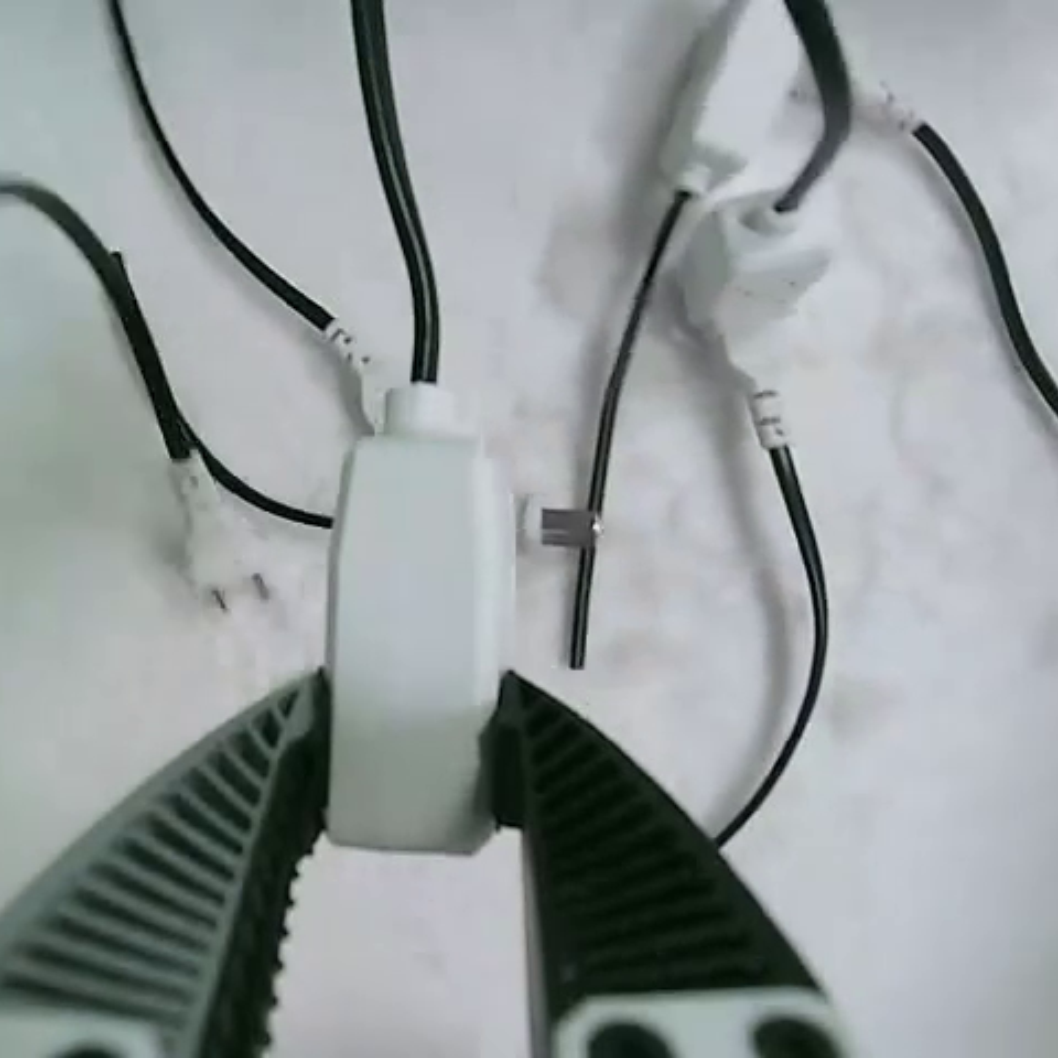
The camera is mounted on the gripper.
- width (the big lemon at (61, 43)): not in this picture
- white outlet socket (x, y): (411, 631)
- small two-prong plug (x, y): (219, 552)
